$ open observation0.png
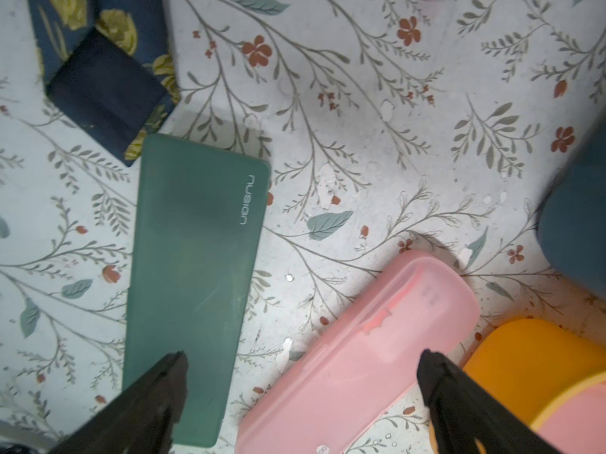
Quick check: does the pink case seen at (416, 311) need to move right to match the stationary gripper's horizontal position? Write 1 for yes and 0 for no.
0

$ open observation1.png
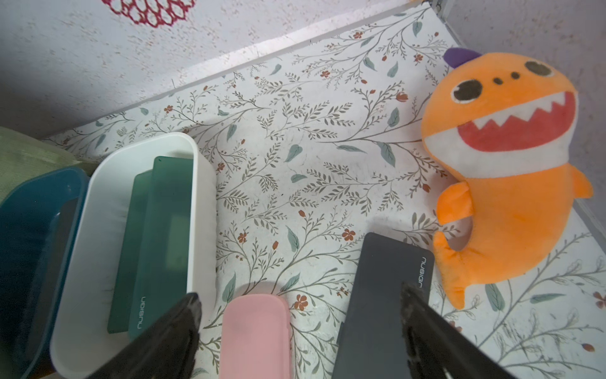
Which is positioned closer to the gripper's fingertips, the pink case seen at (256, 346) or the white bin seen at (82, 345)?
the pink case

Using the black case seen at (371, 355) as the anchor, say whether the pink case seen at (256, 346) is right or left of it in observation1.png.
left

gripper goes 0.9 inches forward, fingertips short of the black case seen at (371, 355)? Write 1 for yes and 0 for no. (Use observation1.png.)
1

